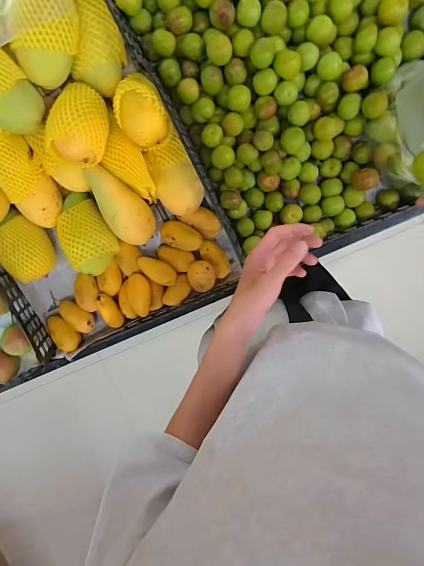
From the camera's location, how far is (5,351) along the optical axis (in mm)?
578

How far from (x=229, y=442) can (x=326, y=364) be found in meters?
0.15

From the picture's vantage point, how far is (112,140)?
506mm

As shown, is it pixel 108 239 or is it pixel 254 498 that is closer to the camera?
pixel 254 498

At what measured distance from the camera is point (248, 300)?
1.234ft

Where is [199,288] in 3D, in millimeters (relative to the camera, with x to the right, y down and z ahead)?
(-24, 9, 592)

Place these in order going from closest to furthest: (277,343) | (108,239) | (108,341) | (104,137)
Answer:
(277,343) → (104,137) → (108,239) → (108,341)

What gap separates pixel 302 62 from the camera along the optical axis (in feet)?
1.61

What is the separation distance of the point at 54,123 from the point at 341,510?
55.2 cm

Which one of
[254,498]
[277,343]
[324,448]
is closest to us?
[254,498]

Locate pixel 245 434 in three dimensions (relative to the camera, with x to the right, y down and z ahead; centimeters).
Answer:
(3.5, 16.0, 33.7)

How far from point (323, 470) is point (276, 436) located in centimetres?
6.4

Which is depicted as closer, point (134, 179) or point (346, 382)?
point (346, 382)

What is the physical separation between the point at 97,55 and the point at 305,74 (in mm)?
338

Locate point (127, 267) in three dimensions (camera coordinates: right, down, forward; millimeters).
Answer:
(-166, -31, 606)

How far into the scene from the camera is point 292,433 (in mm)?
310

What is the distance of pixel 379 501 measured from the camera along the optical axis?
220mm

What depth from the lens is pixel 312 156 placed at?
56.8 centimetres

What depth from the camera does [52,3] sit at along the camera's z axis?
1.356 ft

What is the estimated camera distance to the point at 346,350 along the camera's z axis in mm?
392

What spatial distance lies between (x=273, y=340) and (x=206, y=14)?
0.52 metres

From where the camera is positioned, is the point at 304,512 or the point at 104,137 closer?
the point at 304,512

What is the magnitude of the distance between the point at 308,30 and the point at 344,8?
54mm
